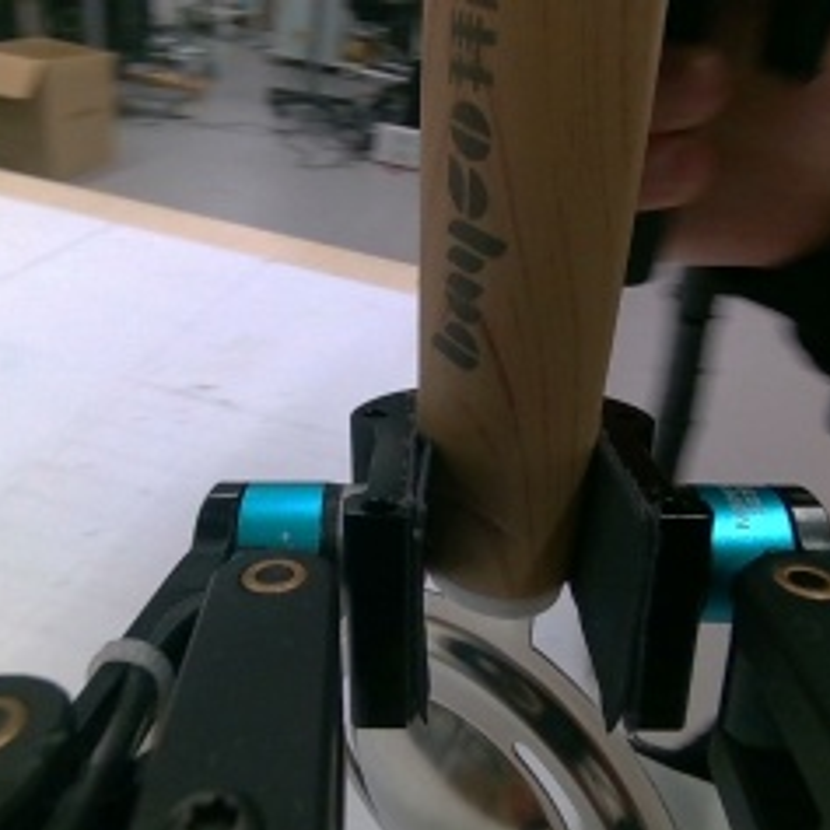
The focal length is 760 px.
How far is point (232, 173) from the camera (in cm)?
286.4
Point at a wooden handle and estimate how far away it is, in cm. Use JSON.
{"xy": [541, 64], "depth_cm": 7.2}
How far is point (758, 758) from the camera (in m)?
0.074
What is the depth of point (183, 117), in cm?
344.8
